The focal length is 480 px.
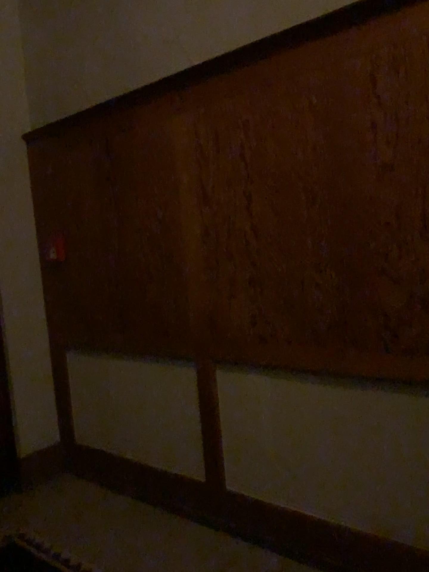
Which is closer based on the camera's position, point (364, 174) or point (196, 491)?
point (364, 174)

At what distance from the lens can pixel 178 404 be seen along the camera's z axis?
8.50ft

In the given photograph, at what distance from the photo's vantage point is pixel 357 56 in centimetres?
175

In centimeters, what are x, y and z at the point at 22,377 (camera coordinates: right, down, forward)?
(-124, 63, 311)

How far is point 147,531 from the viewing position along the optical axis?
2424 mm

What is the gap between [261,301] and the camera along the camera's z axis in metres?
2.15

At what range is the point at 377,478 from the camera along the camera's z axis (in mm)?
1919

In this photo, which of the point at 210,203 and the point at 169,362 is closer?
the point at 210,203

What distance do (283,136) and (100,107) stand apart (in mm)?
1220

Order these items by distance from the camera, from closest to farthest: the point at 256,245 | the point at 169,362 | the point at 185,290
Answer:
the point at 256,245, the point at 185,290, the point at 169,362

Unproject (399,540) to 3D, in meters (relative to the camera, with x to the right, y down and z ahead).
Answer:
(0.73, 1.02, 1.87)

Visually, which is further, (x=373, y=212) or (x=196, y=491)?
(x=196, y=491)

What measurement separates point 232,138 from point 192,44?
1.69 ft

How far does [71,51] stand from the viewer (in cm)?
281

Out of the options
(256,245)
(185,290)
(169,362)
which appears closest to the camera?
(256,245)

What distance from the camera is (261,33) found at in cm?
199

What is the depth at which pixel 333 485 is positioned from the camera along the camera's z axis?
2.05m

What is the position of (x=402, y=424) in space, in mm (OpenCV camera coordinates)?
(719, 552, 1828)

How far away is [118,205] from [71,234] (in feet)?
1.62

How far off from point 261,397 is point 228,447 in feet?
1.20

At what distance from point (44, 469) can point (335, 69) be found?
9.48 ft

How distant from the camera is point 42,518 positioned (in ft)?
8.63

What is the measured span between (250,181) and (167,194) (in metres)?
0.50
